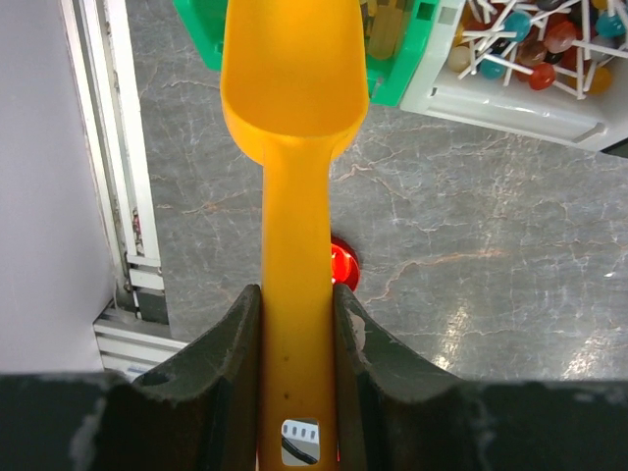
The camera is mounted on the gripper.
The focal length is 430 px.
Operator: Please determine how far apart point [180, 38] and point [471, 216] are. Use centimetres. Return JSON.
Robot: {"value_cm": 24}
Operator: Please determine how far apart point [252, 268] and point [237, 80] are. Use centimetres. Return JSON.
Robot: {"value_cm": 24}
Operator: Please determine how far apart point [48, 232] and point [86, 357] are. Use centimetres. Return JSON.
Robot: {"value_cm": 17}
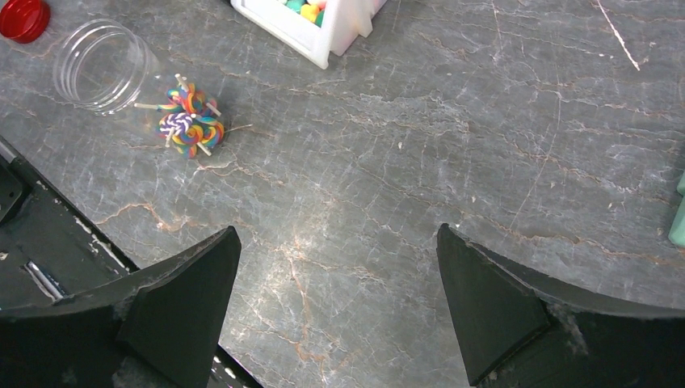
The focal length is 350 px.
Operator: Please determine how far apart point [582, 325] and point [680, 121] are. Use centimetres. Return JSON.
Robot: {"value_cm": 29}
Operator: Please determine how far apart point [681, 217] and point [546, 260] are. Use centimetres. Return JSON.
Robot: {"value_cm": 8}
Operator: Please determine how far apart point [409, 249] and point [86, 300] are. Use centimetres. Return JSON.
Robot: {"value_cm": 23}
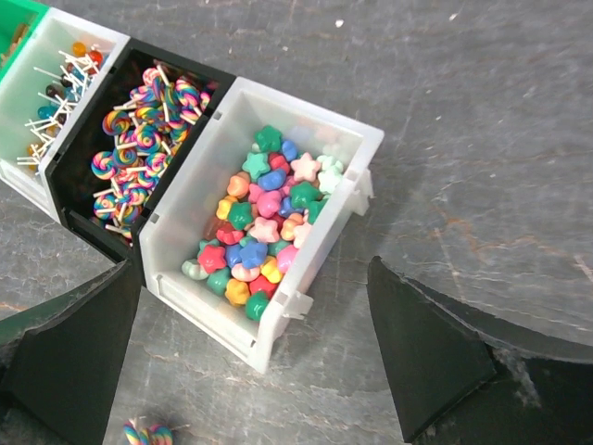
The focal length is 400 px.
Operator: Please determine how far apart point [228, 180] and point [294, 247] are. Use centimetres. Return JSON.
Robot: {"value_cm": 8}
Operator: Please determine how far apart point [54, 62] and point [495, 254] are. Use centimetres. Return JSON.
Robot: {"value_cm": 45}
Operator: Please determine how far apart point [237, 140] and point [178, 171] are. Use centimetres. Return JSON.
Robot: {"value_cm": 6}
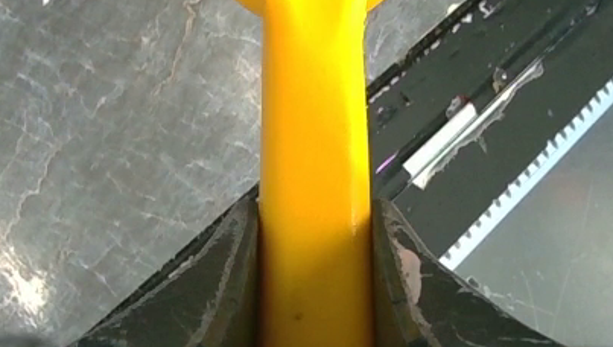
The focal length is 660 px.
Operator: Please determine how far apart point [253, 117] and point [438, 340] are. Use centimetres. Return JSON.
Robot: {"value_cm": 34}
Operator: Please determine how far apart point [394, 122] and point [282, 251] are. Use centimetres. Return JSON.
Robot: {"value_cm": 33}
Operator: Please determine how far apart point [555, 104] and point [412, 216] are. Use centimetres. Return JSON.
Robot: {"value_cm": 14}
